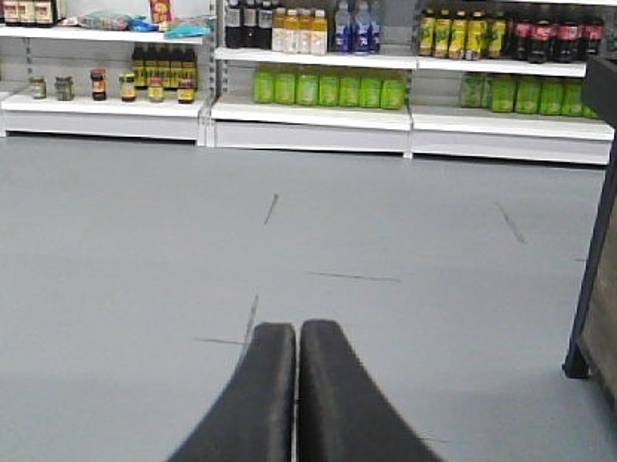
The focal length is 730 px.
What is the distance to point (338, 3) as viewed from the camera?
322.4 cm

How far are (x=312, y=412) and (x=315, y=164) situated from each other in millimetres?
3009

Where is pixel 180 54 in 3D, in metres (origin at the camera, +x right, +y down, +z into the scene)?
(-0.604, -0.832, 3.409)

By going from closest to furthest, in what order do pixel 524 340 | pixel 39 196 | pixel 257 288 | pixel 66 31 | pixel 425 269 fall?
pixel 524 340, pixel 257 288, pixel 425 269, pixel 39 196, pixel 66 31

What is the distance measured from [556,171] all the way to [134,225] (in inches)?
70.82

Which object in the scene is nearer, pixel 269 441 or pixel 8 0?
pixel 269 441

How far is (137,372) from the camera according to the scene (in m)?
1.697

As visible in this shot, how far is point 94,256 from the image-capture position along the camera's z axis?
87.54 inches

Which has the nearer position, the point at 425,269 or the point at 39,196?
the point at 425,269

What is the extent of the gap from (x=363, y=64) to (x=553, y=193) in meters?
0.950

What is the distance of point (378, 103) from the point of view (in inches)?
131.20

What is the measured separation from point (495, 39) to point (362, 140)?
2.364 ft

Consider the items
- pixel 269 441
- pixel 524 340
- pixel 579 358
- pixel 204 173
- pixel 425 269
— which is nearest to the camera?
pixel 269 441

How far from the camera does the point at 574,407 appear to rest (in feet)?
5.457

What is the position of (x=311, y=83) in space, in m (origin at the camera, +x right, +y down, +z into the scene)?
(0.010, -0.668, 3.304)

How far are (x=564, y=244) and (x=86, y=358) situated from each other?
157.1 centimetres

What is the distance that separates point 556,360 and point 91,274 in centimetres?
127.3

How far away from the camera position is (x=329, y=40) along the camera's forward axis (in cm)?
320.7

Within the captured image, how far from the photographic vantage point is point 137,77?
3.360 meters

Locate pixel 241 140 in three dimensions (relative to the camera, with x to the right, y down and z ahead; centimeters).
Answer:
(-30.0, -40.2, 323.8)

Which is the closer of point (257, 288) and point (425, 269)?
point (257, 288)

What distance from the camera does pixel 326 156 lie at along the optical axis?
3.198 metres

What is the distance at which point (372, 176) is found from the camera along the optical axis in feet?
9.805
